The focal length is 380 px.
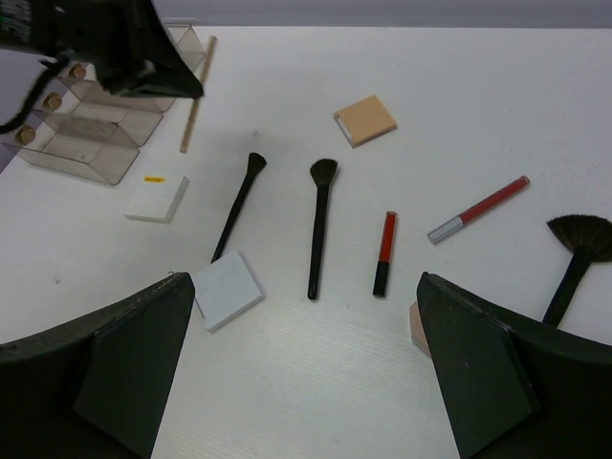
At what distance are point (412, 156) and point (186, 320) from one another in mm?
407

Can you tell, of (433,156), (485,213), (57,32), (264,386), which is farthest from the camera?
(433,156)

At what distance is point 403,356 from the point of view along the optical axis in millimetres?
372

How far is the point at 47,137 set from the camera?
69.0 cm

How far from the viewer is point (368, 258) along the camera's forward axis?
0.431 metres

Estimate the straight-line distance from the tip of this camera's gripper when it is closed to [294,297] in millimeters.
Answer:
287

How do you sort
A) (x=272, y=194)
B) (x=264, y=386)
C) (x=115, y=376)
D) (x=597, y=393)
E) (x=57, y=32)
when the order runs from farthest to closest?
(x=272, y=194)
(x=264, y=386)
(x=57, y=32)
(x=115, y=376)
(x=597, y=393)

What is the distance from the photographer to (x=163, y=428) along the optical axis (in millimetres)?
394

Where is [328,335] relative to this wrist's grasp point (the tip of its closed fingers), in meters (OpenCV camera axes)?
(0.027, 0.093, 0.251)

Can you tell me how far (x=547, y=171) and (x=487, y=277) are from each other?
0.501 feet

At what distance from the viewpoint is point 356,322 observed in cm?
40.0

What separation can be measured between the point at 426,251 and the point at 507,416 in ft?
1.145

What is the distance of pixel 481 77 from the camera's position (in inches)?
20.42

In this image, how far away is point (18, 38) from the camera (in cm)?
27.2

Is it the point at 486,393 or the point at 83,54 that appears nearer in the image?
the point at 486,393

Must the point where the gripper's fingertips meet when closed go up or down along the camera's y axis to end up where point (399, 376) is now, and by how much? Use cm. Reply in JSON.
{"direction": "down", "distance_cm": 12.3}

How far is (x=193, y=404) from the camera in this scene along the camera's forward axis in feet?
1.308

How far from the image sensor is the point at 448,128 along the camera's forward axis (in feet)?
1.610

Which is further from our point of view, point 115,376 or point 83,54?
point 83,54

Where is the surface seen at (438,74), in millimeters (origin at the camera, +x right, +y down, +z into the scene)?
(196, -223, 541)

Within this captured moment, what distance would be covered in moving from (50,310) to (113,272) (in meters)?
0.099

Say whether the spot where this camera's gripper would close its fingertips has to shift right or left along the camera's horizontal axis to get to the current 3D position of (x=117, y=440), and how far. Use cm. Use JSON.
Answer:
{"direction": "left", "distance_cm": 4.5}

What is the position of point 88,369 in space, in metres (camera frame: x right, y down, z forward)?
(-0.046, 0.030, 0.079)

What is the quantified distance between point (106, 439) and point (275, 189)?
0.437 m

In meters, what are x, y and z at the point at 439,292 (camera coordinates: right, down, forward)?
(0.045, 0.021, 0.124)

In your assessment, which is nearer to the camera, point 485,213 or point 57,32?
point 57,32

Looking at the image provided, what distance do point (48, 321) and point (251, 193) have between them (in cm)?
32.0
